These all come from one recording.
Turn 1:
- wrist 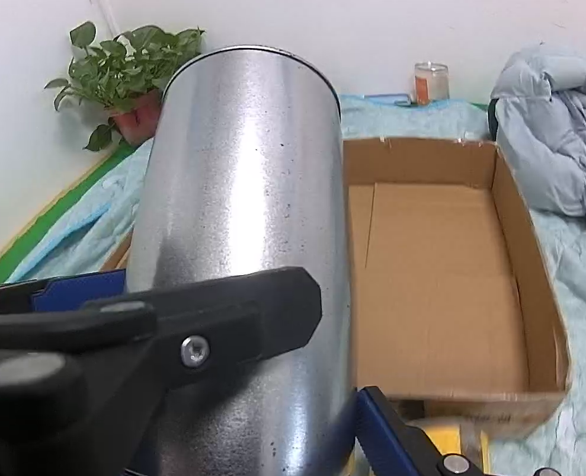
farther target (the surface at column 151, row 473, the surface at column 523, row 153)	the surface at column 523, row 153
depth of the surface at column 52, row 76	80.6 centimetres
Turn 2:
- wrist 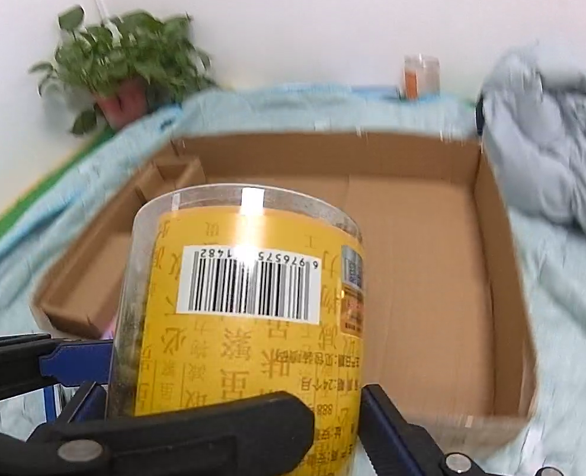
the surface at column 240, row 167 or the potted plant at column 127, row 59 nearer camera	the surface at column 240, row 167
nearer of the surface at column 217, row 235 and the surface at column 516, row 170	the surface at column 217, row 235
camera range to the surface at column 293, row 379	8.8 centimetres
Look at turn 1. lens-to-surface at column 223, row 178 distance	10.6 centimetres
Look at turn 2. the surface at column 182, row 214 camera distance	10.2 centimetres
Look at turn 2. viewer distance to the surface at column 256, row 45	93.4 centimetres
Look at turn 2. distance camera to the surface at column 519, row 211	43.3 centimetres
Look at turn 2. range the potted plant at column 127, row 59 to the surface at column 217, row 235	88.7 centimetres
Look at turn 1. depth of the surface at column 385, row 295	36.8 centimetres
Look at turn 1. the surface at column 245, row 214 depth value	10.2 centimetres
